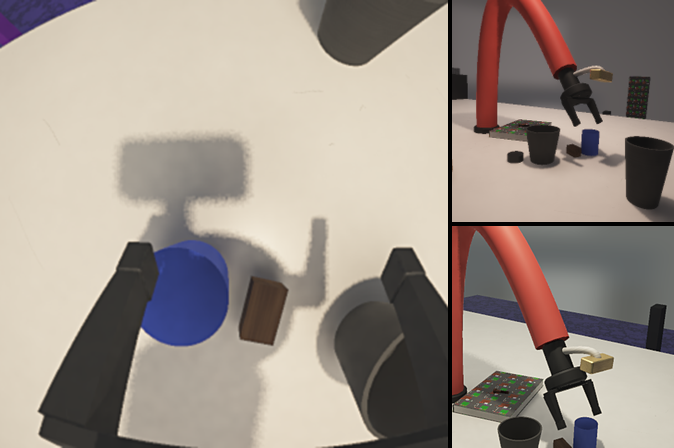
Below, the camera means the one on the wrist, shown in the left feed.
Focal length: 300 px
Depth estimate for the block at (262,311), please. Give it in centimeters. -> approx. 17.4 centimeters
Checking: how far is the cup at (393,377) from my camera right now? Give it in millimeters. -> approx. 172 millimeters
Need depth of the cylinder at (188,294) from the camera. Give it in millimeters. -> approx. 136 millimeters
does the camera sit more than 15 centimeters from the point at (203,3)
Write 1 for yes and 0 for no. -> 1
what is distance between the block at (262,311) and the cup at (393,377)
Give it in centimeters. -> approx. 11.7 centimeters
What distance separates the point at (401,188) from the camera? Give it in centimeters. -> approx. 19.7 centimeters
